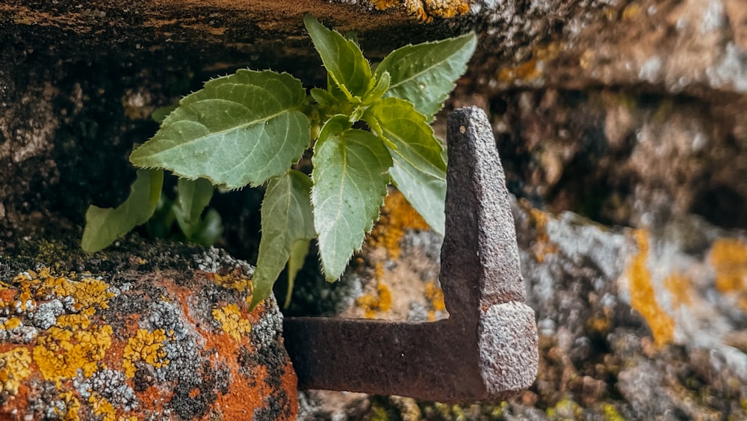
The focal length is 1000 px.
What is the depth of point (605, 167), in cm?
41.0
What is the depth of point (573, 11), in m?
0.346
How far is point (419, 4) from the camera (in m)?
0.293
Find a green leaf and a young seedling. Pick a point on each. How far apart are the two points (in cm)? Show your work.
Green leaf: pixel (233, 131), depth ≈ 27.0 cm
Young seedling: pixel (283, 131), depth ≈ 27.8 cm
Gap in the image plane ≈ 1.3 cm
Depth gap = 27.8 − 27.0 = 0.8 cm
Total distance = √(gap in the image plane² + depth gap²) = √(1.3² + 0.8²) = 1.5 cm
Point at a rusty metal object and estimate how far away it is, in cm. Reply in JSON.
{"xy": [470, 300], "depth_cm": 26.6}
